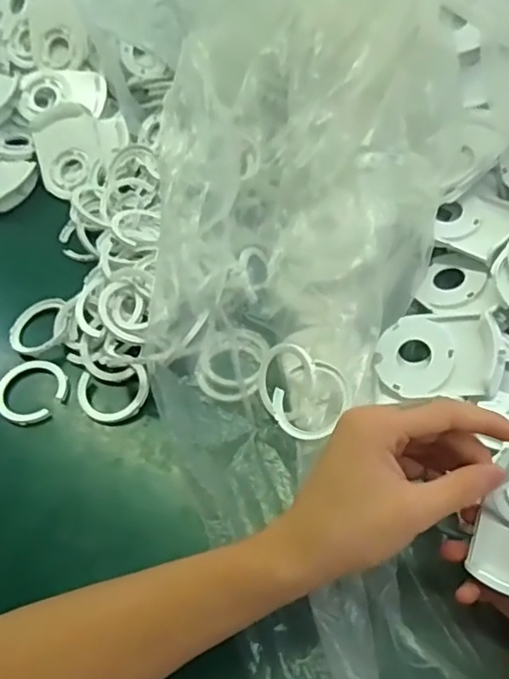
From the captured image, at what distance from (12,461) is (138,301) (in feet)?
0.473

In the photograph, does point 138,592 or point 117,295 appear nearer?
point 138,592

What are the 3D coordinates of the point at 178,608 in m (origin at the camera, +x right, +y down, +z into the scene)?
(-0.037, 0.130, 0.284)

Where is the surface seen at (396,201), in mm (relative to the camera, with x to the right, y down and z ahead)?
(99, -93, 431)

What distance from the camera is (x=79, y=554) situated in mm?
399

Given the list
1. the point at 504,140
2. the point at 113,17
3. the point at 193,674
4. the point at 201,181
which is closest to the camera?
the point at 193,674

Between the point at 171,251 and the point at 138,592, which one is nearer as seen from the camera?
the point at 138,592

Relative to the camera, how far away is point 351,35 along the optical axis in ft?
1.485

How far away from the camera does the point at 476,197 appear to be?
472mm

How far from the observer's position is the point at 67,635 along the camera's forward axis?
0.955 ft

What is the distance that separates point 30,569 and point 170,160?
289 millimetres

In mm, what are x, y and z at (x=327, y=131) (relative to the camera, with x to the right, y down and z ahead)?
(53, -145, 455)

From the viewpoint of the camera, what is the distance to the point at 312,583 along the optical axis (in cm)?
28.9

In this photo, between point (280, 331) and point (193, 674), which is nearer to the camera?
point (193, 674)

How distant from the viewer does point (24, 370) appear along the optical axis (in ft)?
1.555

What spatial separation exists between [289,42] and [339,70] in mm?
42

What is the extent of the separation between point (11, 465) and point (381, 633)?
10.98 inches

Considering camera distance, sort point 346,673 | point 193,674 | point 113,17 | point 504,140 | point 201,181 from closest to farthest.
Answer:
point 346,673 < point 193,674 < point 201,181 < point 504,140 < point 113,17

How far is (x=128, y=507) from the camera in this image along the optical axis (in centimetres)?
40.7

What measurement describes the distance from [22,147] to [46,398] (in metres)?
0.276

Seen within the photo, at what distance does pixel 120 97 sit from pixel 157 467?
36.8cm

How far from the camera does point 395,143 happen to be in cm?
43.8

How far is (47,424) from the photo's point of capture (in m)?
0.448
